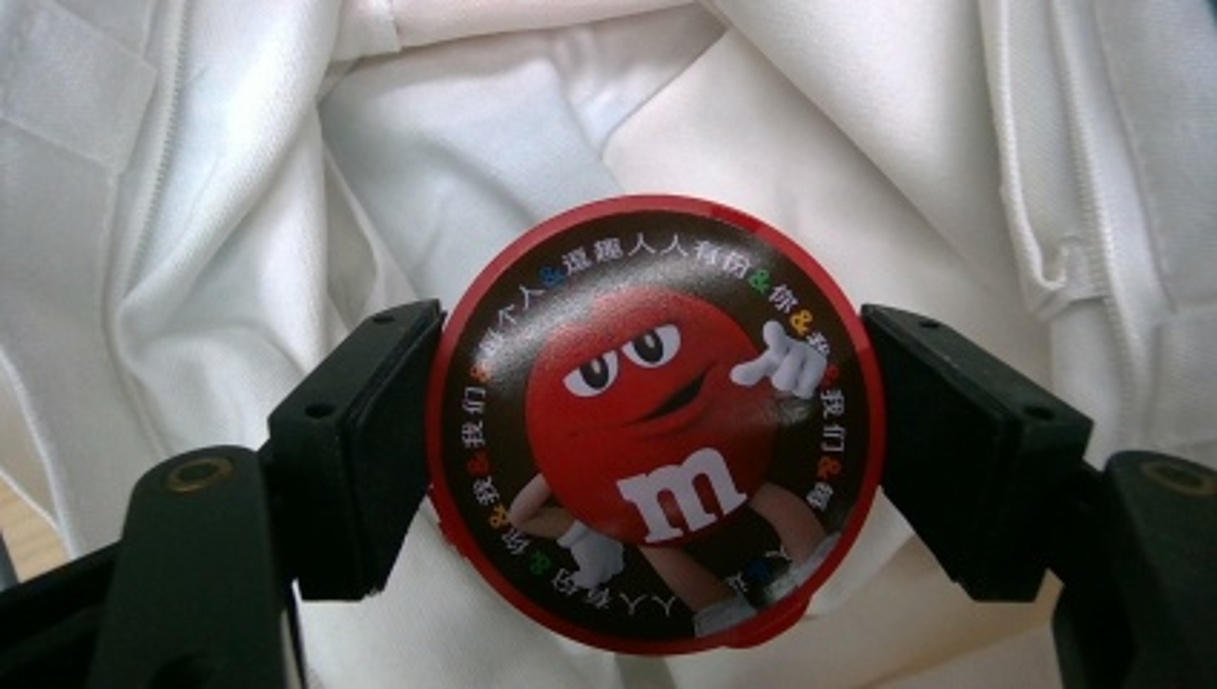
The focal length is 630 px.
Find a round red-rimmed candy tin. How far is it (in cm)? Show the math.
Position in the image: (655, 403)
Opposite edges: (429, 424), (882, 424)
Apparent span = 882 - 429 = 453 px
Physical span ~ 5.9 cm
Depth = focal length * physical span / apparent span = 630 * 5.9 / 453 = 8.2 cm
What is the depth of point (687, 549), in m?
0.08
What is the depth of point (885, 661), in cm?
16.2
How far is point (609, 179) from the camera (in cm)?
18.8
